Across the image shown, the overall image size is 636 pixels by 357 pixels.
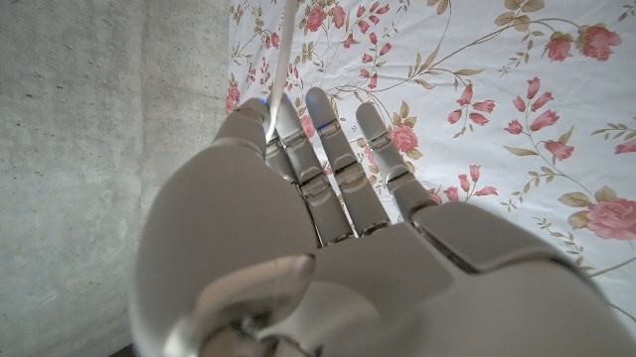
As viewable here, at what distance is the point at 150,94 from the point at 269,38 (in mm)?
430

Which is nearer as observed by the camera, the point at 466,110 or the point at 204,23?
the point at 466,110

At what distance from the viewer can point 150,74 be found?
0.70 meters

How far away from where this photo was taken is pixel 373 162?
1.459 feet

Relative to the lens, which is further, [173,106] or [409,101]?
[173,106]

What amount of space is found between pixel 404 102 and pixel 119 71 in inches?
30.84

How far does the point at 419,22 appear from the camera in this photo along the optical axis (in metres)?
0.38

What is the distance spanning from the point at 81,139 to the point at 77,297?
51.6 centimetres

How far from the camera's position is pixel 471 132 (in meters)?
0.34

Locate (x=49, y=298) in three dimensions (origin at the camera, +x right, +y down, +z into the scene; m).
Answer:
(-0.835, 0.335, 0.702)

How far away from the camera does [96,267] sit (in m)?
0.77

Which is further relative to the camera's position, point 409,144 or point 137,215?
point 137,215

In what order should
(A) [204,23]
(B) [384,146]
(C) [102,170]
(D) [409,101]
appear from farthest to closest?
(A) [204,23] > (C) [102,170] > (D) [409,101] > (B) [384,146]

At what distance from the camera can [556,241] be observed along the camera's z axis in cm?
29.1

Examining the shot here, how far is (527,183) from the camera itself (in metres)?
0.31

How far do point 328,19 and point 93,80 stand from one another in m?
0.65

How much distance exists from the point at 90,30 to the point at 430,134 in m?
0.85

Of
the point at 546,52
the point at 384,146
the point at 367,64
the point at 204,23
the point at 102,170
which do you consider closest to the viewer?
the point at 384,146

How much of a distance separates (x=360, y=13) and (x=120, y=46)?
66.4 centimetres

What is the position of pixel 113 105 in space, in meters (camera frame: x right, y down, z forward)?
(-0.593, -0.215, 0.658)

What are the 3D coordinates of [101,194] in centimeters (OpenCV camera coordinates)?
(-67.8, 3.2, 71.0)

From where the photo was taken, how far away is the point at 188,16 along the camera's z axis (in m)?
0.72

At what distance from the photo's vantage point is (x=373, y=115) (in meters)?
0.14
